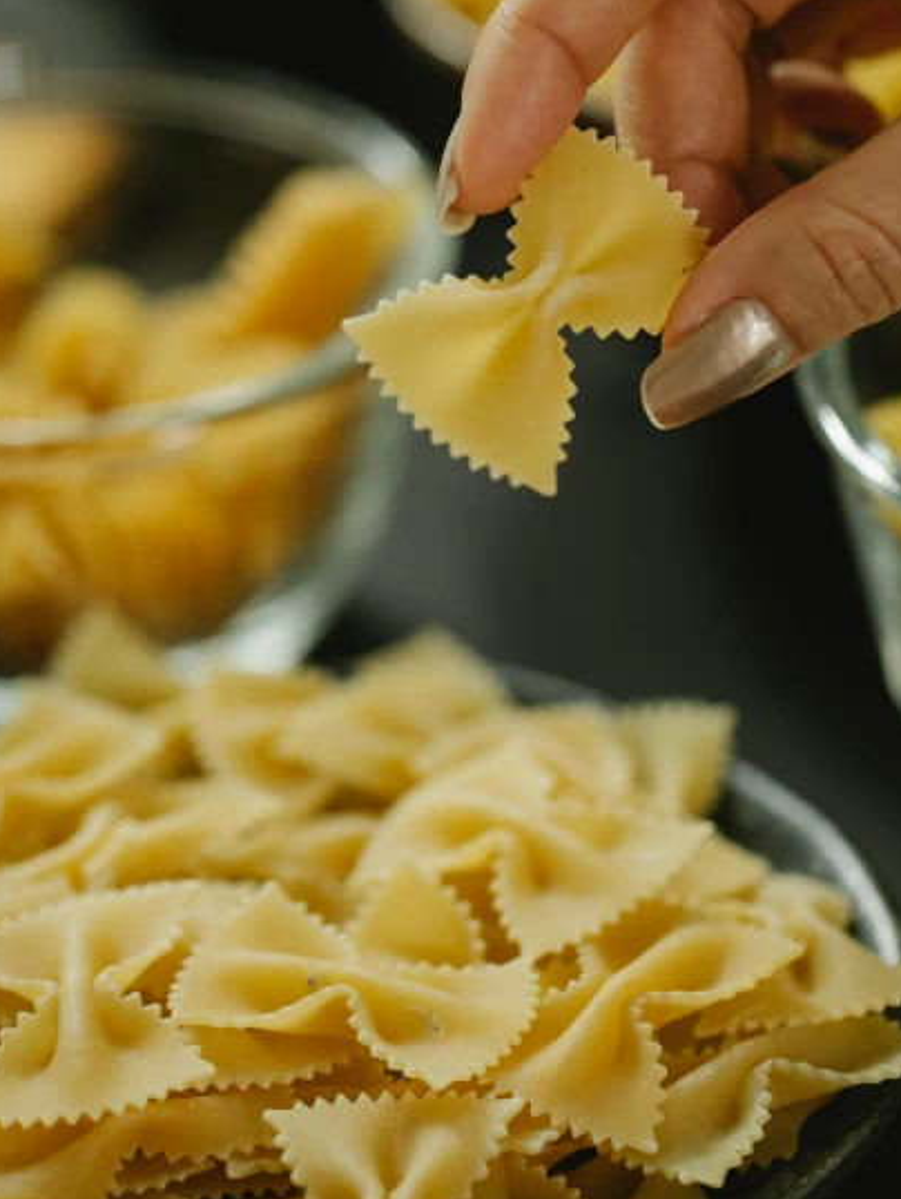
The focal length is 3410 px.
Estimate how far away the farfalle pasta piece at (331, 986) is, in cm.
37.5
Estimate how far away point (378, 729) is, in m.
0.43
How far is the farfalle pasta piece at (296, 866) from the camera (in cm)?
40.7
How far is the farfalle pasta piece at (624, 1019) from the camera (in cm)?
37.4
